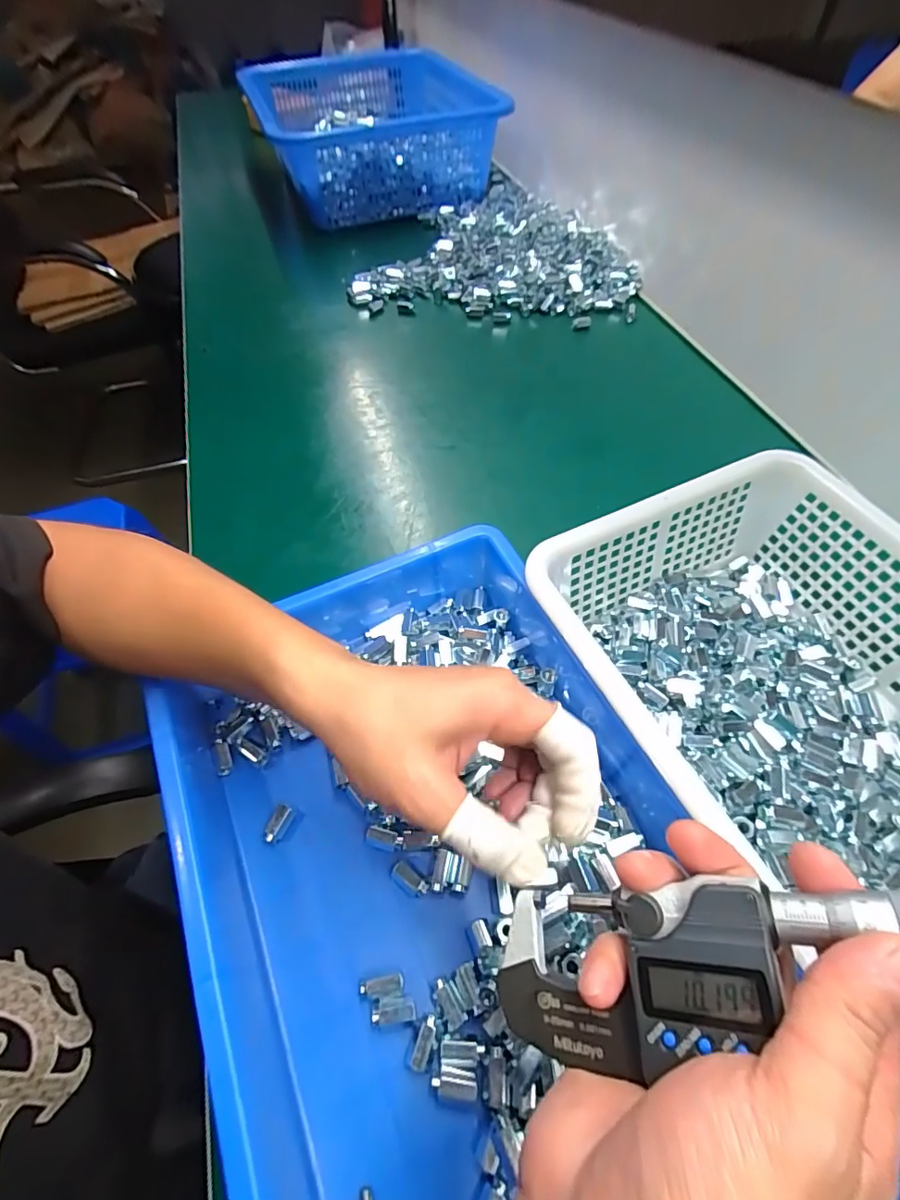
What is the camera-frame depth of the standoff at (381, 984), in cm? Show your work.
Opposite edges: (359, 992), (403, 981)
Physical size across the line of sight ≈ 2.3 cm
Size in the image = sqrt((403 - 359)^2 + (992 - 981)^2) = 45 px
Focal length ≈ 520 px
Depth = focal length * physical size / size in the image = 520 * 2.3 / 45 = 26.6 cm
